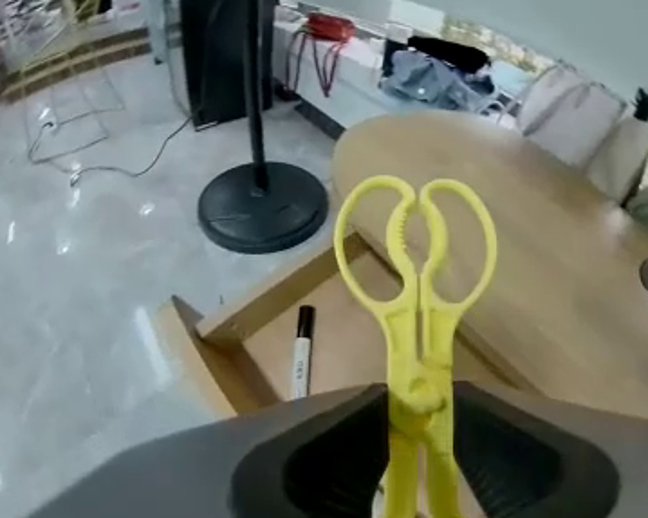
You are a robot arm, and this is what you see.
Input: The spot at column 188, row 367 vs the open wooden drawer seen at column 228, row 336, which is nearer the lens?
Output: The spot at column 188, row 367 is in front.
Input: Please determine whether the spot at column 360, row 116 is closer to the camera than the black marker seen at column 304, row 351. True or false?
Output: false
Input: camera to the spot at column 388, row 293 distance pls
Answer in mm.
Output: Somewhere near 328 mm.
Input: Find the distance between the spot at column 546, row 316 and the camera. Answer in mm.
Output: It's roughly 187 mm from the lens.
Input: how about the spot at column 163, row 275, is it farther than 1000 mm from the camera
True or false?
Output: false
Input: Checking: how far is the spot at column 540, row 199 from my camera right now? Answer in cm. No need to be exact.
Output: Roughly 30 cm from the viewpoint.
